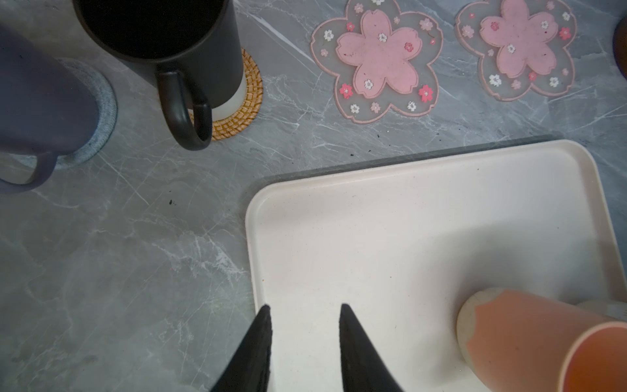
What is the Euclidean distance between the point at (516, 324) and the rattan coaster at (248, 103)?
292 millimetres
If I drew a straight line from the point at (79, 337) to the blue woven coaster at (101, 112), how long would it be?
202 millimetres
What's the as-the-crow-flies distance from the point at (249, 192) to the point at (425, 269)?
198 millimetres
Any idea how far the point at (548, 346) is from the point at (237, 254)?
242 millimetres
how far away is the point at (505, 166) from the camera in this shot
245 millimetres
